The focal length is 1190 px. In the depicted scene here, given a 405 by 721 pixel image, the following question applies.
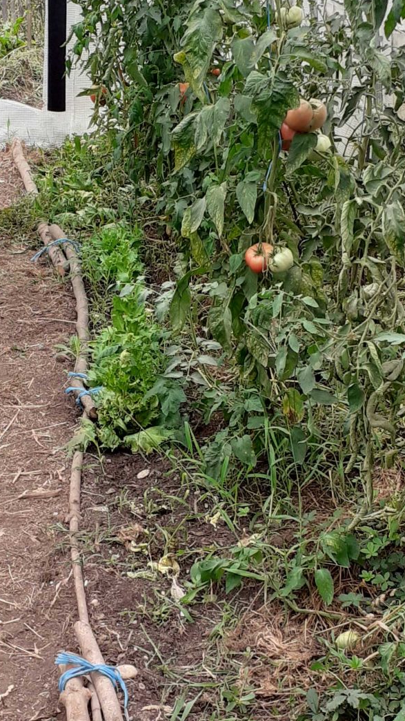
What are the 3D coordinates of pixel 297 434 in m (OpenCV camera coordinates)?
(0.23, 0.18, 2.88)

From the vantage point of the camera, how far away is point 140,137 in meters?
4.87

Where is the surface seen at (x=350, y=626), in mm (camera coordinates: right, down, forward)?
(307, 551, 2499)

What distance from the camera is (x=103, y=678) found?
249 centimetres

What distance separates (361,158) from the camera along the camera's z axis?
2743 mm

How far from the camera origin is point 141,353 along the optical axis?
3.46 meters

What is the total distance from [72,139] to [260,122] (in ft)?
12.9

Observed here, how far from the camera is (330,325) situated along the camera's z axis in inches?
106

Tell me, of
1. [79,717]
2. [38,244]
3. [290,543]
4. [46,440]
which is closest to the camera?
[79,717]

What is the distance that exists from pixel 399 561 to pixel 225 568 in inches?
16.1

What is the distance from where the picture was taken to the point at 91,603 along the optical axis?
2800mm

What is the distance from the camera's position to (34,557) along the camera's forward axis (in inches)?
121

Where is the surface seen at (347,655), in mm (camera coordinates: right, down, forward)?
(289, 588, 2403)

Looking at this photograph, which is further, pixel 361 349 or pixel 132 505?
pixel 132 505

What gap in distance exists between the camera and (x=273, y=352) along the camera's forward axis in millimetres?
2729

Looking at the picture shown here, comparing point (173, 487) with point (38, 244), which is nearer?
point (173, 487)

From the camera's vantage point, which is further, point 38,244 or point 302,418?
point 38,244

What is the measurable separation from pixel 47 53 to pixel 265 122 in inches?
212

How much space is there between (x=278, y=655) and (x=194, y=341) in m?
1.37

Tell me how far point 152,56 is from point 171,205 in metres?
0.63

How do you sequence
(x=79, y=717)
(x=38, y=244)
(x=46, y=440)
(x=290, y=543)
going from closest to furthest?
1. (x=79, y=717)
2. (x=290, y=543)
3. (x=46, y=440)
4. (x=38, y=244)

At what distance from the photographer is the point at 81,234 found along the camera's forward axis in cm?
511

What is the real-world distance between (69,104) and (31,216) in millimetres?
2362
